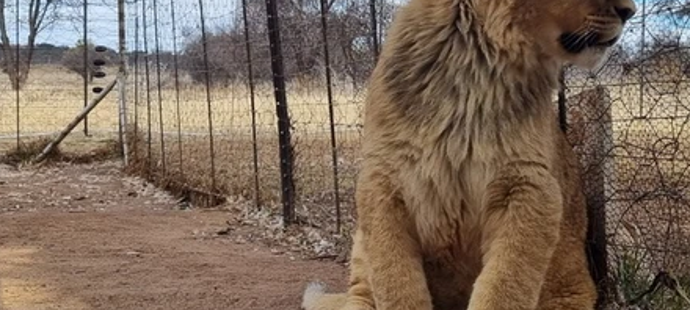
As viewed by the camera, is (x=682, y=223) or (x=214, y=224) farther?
(x=214, y=224)

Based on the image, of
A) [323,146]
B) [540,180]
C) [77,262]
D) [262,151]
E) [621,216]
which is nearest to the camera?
[540,180]

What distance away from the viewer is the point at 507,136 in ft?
11.5

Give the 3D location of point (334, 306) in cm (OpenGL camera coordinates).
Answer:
(-5, -69, -416)

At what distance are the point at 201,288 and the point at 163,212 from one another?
3941mm

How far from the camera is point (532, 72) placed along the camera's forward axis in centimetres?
366

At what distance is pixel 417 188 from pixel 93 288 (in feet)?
7.69

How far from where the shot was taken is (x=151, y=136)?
11.9 m

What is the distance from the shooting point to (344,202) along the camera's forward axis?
6.85 metres

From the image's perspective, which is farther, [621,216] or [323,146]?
[323,146]

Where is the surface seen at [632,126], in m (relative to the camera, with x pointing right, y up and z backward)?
(1.21, 0.13, -3.94)

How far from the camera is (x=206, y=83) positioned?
953cm

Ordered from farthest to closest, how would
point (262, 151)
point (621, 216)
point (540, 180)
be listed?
point (262, 151) → point (621, 216) → point (540, 180)

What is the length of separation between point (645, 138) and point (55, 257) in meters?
4.03

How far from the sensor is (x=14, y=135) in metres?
15.1

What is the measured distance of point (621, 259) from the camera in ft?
13.9

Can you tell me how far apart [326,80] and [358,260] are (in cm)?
290

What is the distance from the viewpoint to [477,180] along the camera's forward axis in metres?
3.52

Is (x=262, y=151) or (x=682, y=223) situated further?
(x=262, y=151)

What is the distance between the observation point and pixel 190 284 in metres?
5.23

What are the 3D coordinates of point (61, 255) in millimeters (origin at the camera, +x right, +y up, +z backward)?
(-1984, -708, -6198)

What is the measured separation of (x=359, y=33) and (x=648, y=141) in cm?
288

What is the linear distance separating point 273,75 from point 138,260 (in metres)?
1.92
